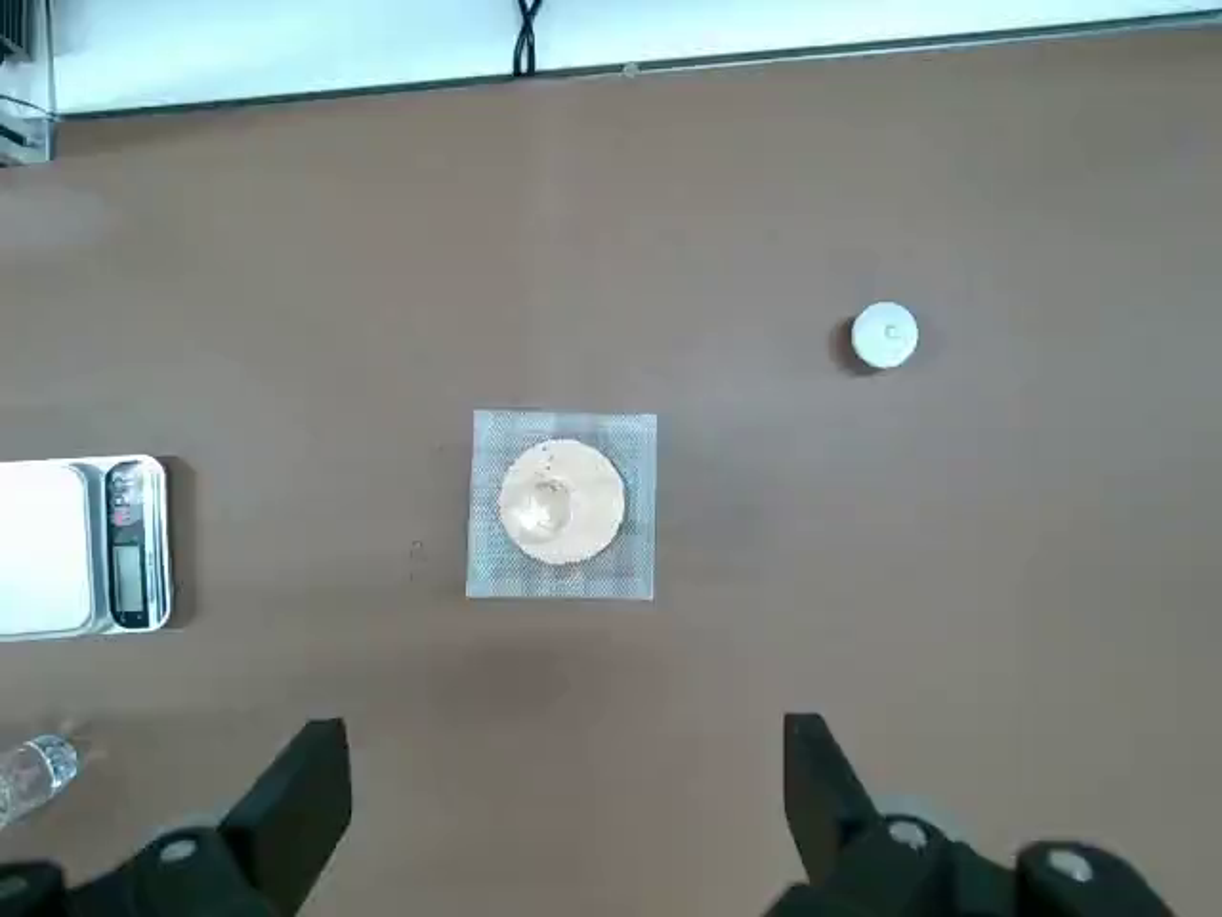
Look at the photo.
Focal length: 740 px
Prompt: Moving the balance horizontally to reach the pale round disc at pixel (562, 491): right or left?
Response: right

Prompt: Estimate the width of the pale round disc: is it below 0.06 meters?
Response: no

